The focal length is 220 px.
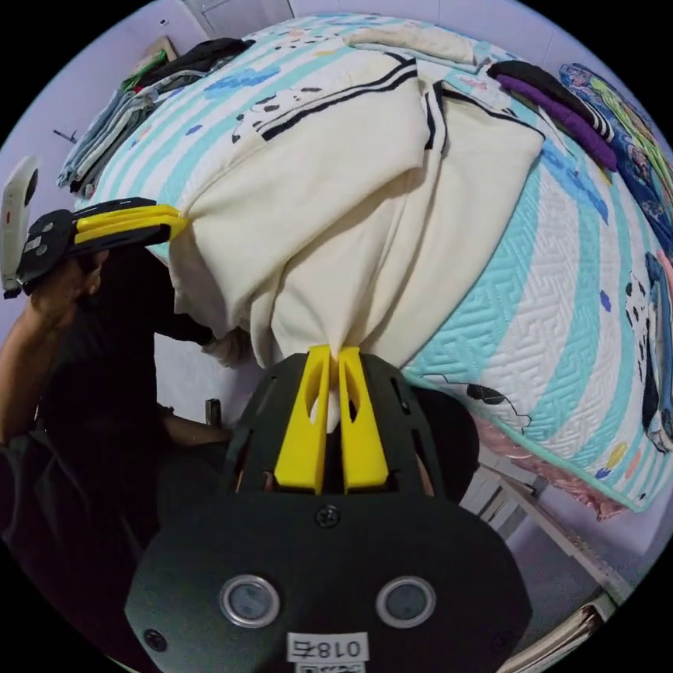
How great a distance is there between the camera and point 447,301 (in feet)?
0.549

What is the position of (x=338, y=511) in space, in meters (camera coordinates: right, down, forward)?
(0.001, 0.043, 0.044)

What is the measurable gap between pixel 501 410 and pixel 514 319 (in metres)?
0.089

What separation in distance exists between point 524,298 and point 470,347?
72 millimetres

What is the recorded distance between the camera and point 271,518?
0.135ft

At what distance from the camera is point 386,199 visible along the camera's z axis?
0.153 meters

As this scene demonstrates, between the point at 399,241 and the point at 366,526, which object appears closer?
the point at 366,526

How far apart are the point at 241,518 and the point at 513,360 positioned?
0.732 feet

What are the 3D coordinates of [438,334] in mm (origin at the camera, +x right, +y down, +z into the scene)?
(89, -3, 181)

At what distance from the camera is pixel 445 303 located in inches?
6.61

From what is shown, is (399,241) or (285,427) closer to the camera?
(285,427)

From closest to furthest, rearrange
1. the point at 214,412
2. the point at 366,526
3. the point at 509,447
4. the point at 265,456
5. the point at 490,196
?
the point at 366,526
the point at 265,456
the point at 490,196
the point at 509,447
the point at 214,412

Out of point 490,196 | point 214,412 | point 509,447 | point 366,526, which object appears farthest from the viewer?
point 214,412

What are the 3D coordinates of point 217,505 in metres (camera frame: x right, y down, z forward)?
(-0.032, 0.044, 0.042)

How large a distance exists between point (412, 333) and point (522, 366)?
0.113 meters

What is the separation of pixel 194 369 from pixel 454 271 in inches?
44.66

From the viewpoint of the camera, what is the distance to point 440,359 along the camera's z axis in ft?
0.608

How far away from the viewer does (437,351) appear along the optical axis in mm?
185

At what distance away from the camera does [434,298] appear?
0.169 m

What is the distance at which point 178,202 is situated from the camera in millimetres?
214

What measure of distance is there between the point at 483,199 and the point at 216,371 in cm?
106.0

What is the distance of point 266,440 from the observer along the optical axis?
6.7 cm

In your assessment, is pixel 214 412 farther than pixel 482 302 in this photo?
Yes
